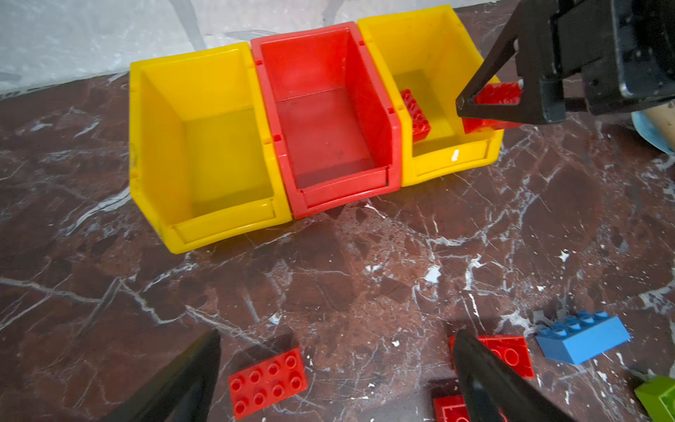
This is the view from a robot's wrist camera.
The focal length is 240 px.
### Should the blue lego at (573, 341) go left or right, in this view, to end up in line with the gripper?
left

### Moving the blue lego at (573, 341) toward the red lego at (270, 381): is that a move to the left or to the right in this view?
left

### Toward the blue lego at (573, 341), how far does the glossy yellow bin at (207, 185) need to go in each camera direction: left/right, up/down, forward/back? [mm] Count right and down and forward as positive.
368, 139, -66

